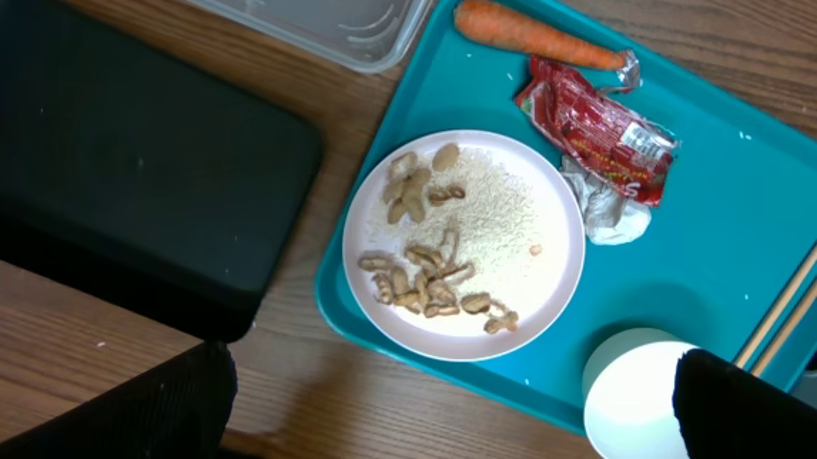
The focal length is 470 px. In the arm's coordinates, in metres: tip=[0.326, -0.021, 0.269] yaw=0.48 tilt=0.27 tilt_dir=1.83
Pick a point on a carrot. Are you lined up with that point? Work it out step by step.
Carrot: at (491, 23)
Going straight down, the gripper lands at: (434, 179)
Offset right in the image ≈ 0.038 m
Offset up in the image ≈ 0.111 m
Image right, in the arm's axes = (cos(yaw), sin(yaw)) = (cos(0.48), sin(0.48)) = (0.887, 0.462)
Image up, in the arm's axes = (-sin(yaw), cos(yaw)) = (-0.462, 0.887)
Move = offset right · image right + offset up · image up = 0.038 · (0.887, 0.462) + 0.111 · (-0.462, 0.887) = (-0.018, 0.116) m
New position = tip + move = (0.326, -0.021) + (-0.018, 0.116) = (0.308, 0.095) m
Distance to move = √((-0.018)² + 0.116²) = 0.117 m
Lined up (within 0.02 m)? 0.117 ≥ 0.02, so no
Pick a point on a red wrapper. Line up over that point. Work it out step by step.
Red wrapper: at (599, 131)
Going straight down, the gripper lands at: (434, 179)
Offset right in the image ≈ 0.123 m
Offset up in the image ≈ 0.037 m
Image right, in the arm's axes = (cos(yaw), sin(yaw)) = (cos(0.48), sin(0.48)) = (0.887, 0.462)
Image up, in the arm's axes = (-sin(yaw), cos(yaw)) = (-0.462, 0.887)
Move = offset right · image right + offset up · image up = 0.123 · (0.887, 0.462) + 0.037 · (-0.462, 0.887) = (0.092, 0.090) m
New position = tip + move = (0.326, -0.021) + (0.092, 0.090) = (0.418, 0.069) m
Distance to move = √(0.092² + 0.090²) = 0.129 m
Lined up before moving (within 0.02 m)? 0.129 ≥ 0.02, so no
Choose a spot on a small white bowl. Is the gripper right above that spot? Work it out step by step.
Small white bowl: at (630, 368)
Going straight down, the gripper lands at: (434, 179)
Offset right in the image ≈ 0.169 m
Offset up in the image ≈ -0.163 m
Image right, in the arm's axes = (cos(yaw), sin(yaw)) = (cos(0.48), sin(0.48)) = (0.887, 0.462)
Image up, in the arm's axes = (-sin(yaw), cos(yaw)) = (-0.462, 0.887)
Move = offset right · image right + offset up · image up = 0.169 · (0.887, 0.462) + (-0.163) · (-0.462, 0.887) = (0.225, -0.067) m
New position = tip + move = (0.326, -0.021) + (0.225, -0.067) = (0.551, -0.088) m
Distance to move = √(0.225² + (-0.067)²) = 0.235 m
Lined up (within 0.02 m)? 0.235 ≥ 0.02, so no
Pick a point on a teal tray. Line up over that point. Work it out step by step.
Teal tray: at (760, 186)
Going straight down, the gripper lands at: (434, 179)
Offset right in the image ≈ 0.267 m
Offset up in the image ≈ -0.006 m
Image right, in the arm's axes = (cos(yaw), sin(yaw)) = (cos(0.48), sin(0.48)) = (0.887, 0.462)
Image up, in the arm's axes = (-sin(yaw), cos(yaw)) = (-0.462, 0.887)
Move = offset right · image right + offset up · image up = 0.267 · (0.887, 0.462) + (-0.006) · (-0.462, 0.887) = (0.240, 0.118) m
New position = tip + move = (0.326, -0.021) + (0.240, 0.118) = (0.566, 0.097) m
Distance to move = √(0.240² + 0.118²) = 0.267 m
Lined up before moving (within 0.02 m)? 0.267 ≥ 0.02, so no
